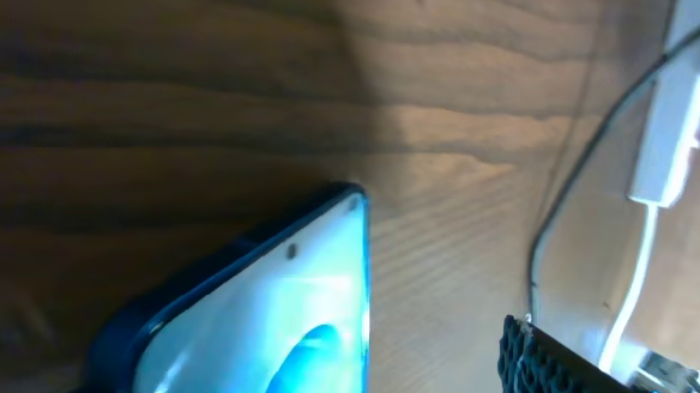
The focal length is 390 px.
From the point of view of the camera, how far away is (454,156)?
0.472 feet

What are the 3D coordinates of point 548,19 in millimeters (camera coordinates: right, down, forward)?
(84, -75, 163)

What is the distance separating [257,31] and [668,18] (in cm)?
32.1

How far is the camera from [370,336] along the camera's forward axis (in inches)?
5.46

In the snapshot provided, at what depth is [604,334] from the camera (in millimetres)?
394

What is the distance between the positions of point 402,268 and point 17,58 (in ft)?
0.380

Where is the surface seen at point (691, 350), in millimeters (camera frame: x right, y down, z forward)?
(617, 279, 672)

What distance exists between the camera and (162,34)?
0.074 m

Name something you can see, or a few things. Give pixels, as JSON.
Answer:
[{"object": "black cable", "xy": [555, 207]}]

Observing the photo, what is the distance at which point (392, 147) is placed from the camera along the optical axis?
0.397 ft

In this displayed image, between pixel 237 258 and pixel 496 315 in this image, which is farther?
pixel 496 315

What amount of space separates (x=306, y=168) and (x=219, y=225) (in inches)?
1.03

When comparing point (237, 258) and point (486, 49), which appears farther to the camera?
point (486, 49)

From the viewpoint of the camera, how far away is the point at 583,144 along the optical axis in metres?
0.224

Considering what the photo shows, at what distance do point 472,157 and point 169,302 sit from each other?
118 mm

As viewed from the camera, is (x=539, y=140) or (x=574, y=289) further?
(x=574, y=289)

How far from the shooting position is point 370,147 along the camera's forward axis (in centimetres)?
11.5

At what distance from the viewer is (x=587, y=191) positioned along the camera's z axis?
0.818 ft
